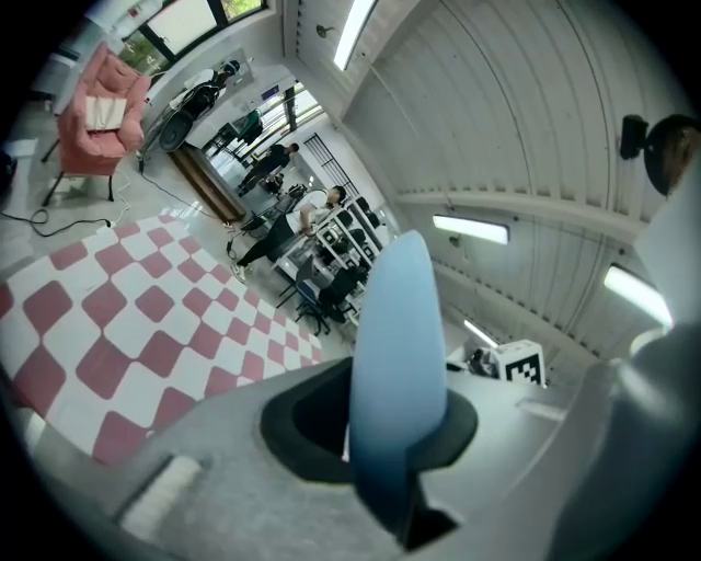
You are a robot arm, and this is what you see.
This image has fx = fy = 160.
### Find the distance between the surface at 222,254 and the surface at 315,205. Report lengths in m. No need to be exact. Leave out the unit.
1.3

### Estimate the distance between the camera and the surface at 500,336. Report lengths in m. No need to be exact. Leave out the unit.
3.2

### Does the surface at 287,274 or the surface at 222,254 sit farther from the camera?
surface at 287,274

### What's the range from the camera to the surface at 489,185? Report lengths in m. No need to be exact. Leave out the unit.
1.5

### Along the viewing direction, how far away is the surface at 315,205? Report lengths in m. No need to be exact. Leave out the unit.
1.7

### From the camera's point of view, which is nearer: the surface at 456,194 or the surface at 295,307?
surface at 456,194

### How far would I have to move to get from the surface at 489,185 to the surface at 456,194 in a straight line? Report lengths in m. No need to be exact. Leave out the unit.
0.5

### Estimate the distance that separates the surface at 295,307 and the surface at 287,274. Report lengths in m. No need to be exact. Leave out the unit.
0.9

